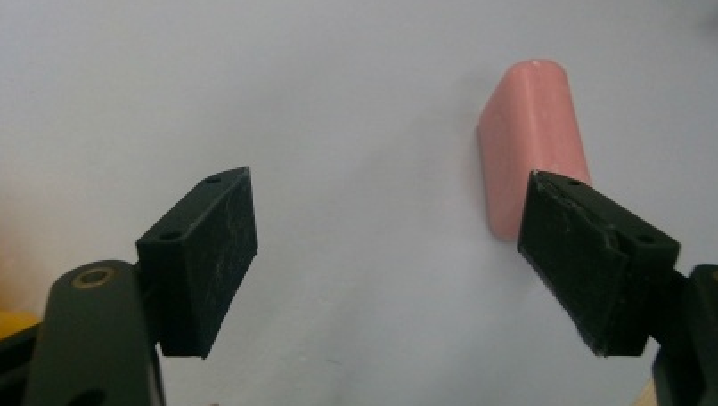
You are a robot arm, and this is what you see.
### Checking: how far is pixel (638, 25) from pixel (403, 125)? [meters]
around 0.180 metres

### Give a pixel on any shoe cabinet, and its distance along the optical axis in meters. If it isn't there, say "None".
None

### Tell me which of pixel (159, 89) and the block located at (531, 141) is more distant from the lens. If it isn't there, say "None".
pixel (159, 89)

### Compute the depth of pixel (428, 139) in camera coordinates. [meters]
around 0.225 metres

